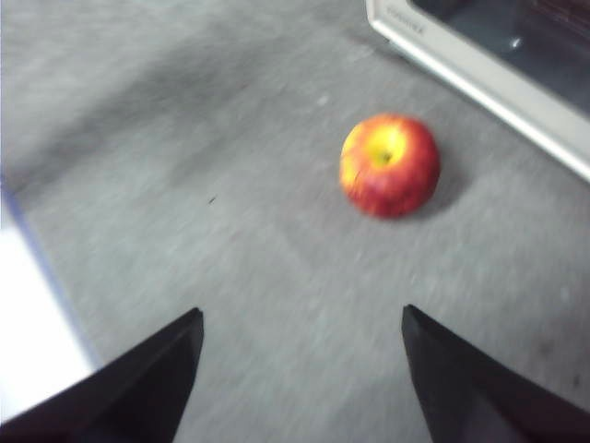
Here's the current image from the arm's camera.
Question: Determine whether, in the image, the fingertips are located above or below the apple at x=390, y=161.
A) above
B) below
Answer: B)

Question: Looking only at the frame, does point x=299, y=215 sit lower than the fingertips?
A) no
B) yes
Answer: A)

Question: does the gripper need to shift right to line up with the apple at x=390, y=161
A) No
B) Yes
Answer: B)

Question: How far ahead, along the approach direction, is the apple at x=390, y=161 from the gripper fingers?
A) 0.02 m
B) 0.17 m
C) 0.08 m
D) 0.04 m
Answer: B)

